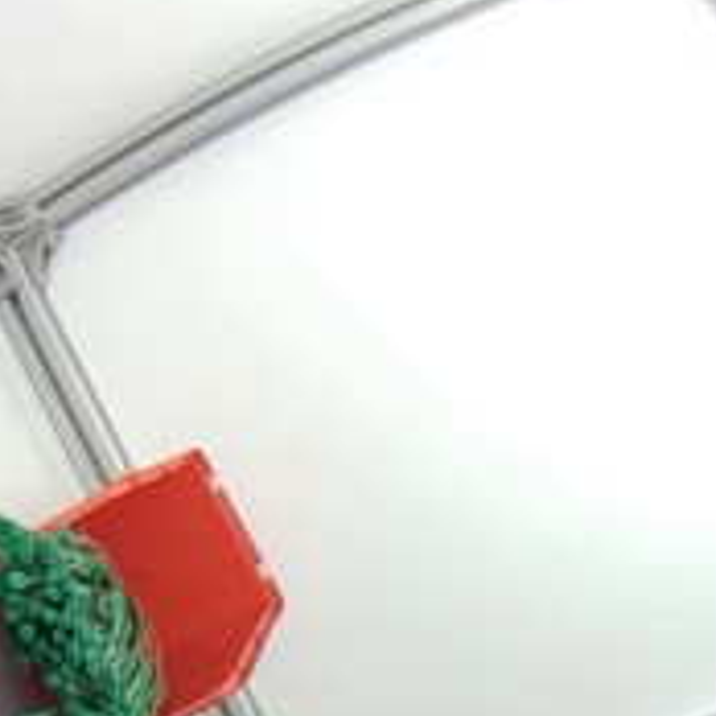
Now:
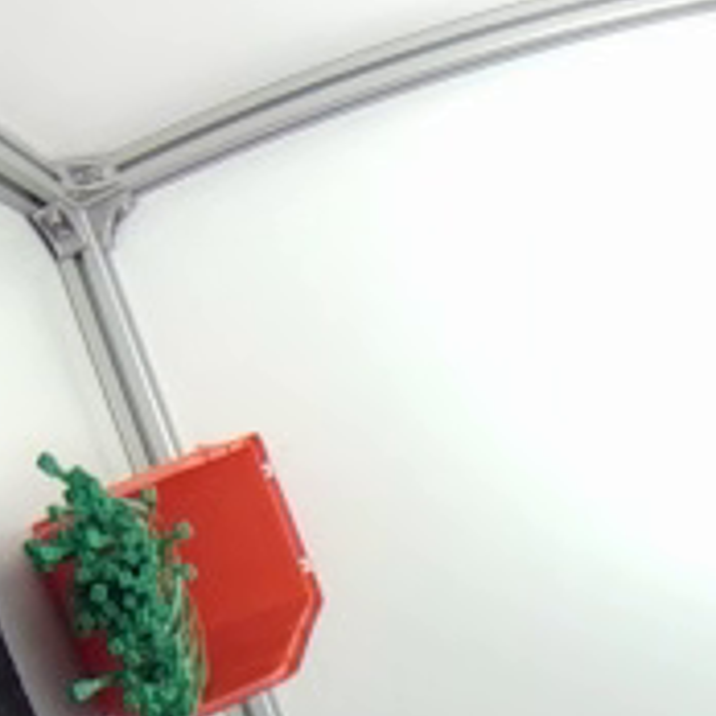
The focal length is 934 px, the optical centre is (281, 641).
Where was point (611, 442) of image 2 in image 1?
[558, 410]
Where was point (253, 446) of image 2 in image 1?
[195, 461]
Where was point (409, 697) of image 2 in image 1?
[388, 687]
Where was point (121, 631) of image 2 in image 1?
[55, 666]
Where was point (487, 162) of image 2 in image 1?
[401, 147]
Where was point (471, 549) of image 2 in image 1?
[431, 534]
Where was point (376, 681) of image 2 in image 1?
[354, 674]
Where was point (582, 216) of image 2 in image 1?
[502, 187]
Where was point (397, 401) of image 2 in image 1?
[340, 396]
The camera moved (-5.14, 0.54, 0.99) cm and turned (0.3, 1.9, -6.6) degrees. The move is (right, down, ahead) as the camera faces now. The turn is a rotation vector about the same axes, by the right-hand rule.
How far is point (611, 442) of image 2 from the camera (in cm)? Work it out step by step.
In image 1: (558, 410)
Lens distortion: too large to triangulate
Depth by eye ~ 76.7 cm
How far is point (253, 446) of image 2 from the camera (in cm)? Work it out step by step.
In image 1: (195, 461)
Lens distortion: small
With the camera's turn undone = (195, 461) rotated by (-0.3, -1.9, 6.6) degrees = (185, 455)
Shift in x = 185 - 253 = -68 px
Pixels from centre = 185 - 281 = -96 px
Depth = (focal length * move right - pixels from centre * move ahead) / shift = (934 * (-5.14) - (-96) * 0.99) / (-68) = (-4800.76 - (-95.04)) / (-68) = -4705.72 / (-68) = 69.2 cm
